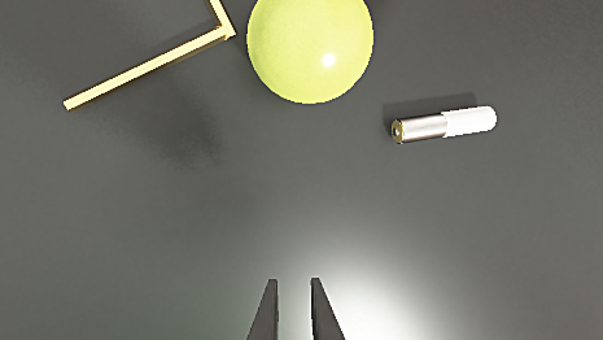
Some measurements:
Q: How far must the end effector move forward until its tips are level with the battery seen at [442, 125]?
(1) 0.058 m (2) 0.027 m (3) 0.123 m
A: 1
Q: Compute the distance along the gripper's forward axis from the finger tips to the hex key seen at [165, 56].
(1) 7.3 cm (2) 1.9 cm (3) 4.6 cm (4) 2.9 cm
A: 3
